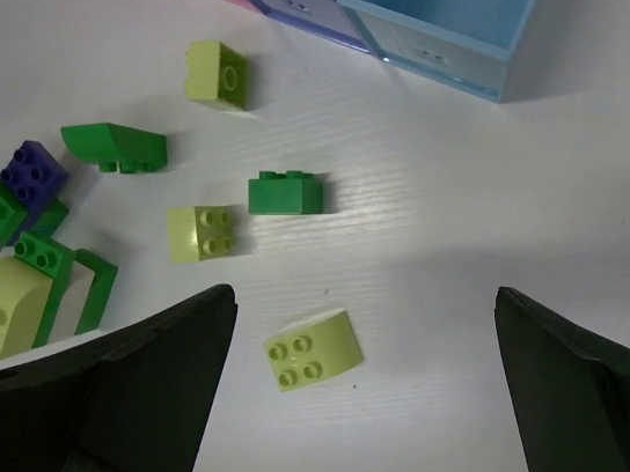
Question: After img = np.fliplr(img), which side of the long green brick located at (107, 271) is the green lego located at (292, 191) on, left or right?
Answer: left

Question: Assuming the lens faces south, is the green lego located at (292, 191) west or east of the long green brick located at (107, 271)?
Answer: west

